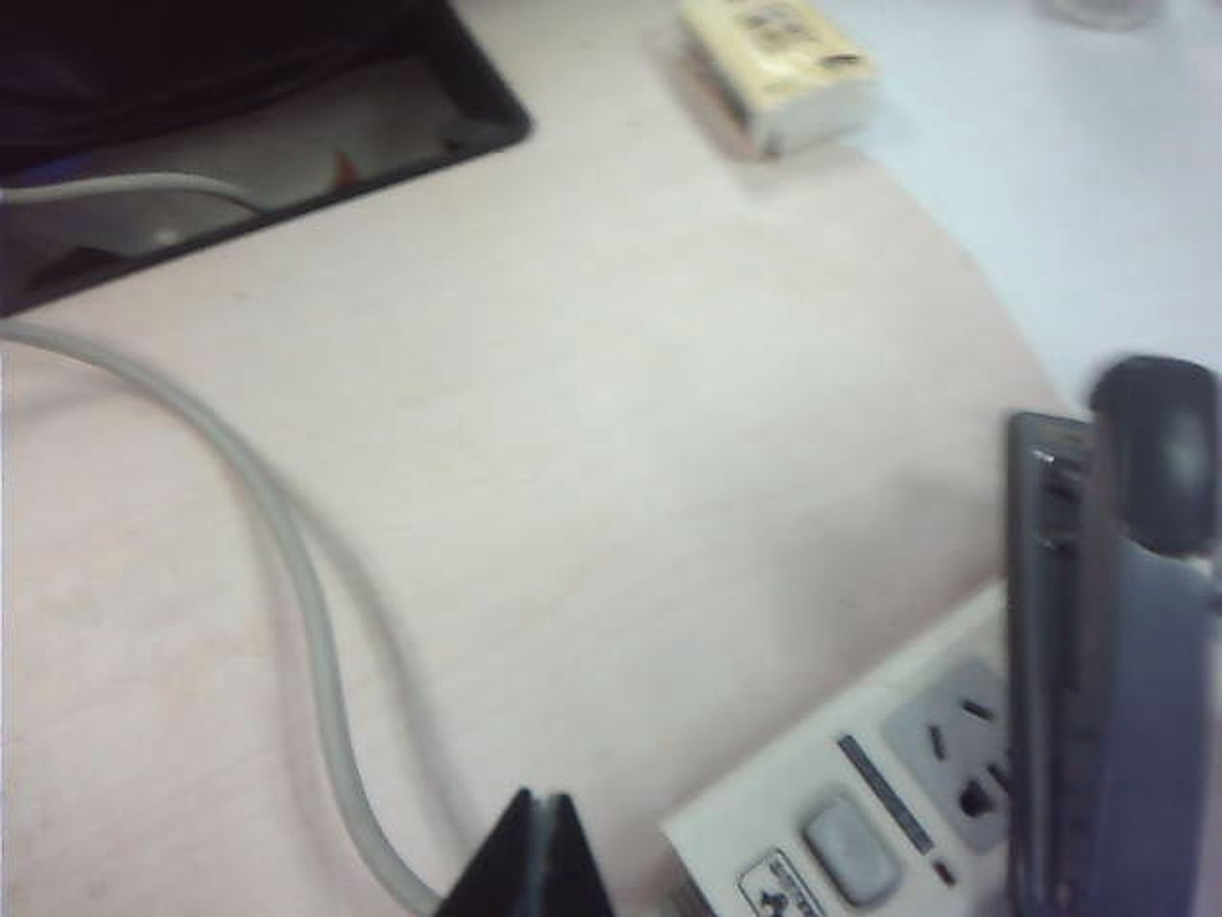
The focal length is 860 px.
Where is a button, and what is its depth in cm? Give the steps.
Position in the image: (852, 853)
Edges: (825, 871), (878, 831)
Size in pixels = √((878 − 825)² + (871 − 831)²) = 66 px
Actual size ≈ 1.5 cm
Distance from the camera = focal length × actual size ÷ size in pixels = 860 × 1.5 ÷ 66 = 19.5 cm
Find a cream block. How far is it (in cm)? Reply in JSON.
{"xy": [779, 67], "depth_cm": 34.1}
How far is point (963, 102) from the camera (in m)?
0.375
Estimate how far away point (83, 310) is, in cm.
31.2
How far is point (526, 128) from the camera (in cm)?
36.3
